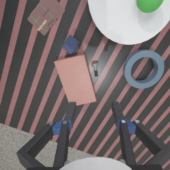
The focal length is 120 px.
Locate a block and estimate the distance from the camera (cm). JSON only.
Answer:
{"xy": [70, 44], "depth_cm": 31.5}

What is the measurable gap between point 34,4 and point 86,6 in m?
0.128

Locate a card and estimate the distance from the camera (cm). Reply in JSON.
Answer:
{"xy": [45, 15], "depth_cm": 31.1}

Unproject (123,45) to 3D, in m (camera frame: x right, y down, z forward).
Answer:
(0.107, -0.109, 0.323)

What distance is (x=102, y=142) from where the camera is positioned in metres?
0.461

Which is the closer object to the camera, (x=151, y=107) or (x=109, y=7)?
(x=109, y=7)

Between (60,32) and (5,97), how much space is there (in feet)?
0.896

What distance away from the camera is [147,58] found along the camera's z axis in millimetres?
330

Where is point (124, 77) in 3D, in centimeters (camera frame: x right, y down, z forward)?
(12.1, -2.4, 35.7)

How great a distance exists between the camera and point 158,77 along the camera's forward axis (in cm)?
32.5

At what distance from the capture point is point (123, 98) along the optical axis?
0.383 metres

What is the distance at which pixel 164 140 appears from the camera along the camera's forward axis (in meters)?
0.439

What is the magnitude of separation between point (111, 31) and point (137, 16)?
2.98 inches

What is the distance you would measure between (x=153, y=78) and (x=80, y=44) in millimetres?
227

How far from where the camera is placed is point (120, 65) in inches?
13.56

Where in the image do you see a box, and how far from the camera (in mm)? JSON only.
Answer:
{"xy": [76, 79], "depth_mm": 342}

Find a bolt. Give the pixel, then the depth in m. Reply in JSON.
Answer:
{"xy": [95, 68], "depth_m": 0.338}

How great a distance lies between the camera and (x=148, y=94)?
1.220ft

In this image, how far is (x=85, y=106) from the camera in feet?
1.328
